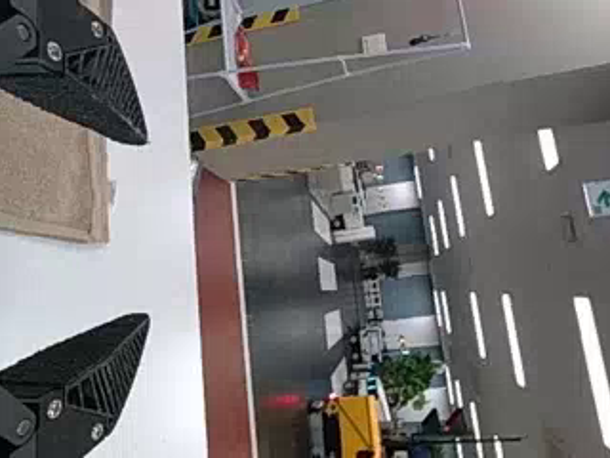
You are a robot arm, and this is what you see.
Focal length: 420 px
Is pixel (561,220) nearer to the camera than pixel (509,428), or the other way round? -> pixel (561,220)
Please give distance of the pale tag seen at (111,191) from pixel (235,338). I need it in m. No need to be exact. -> about 2.5 m
How far is pixel (164,243) from pixel (244,155)? I need it in m. No need to be exact. -> about 2.1 m
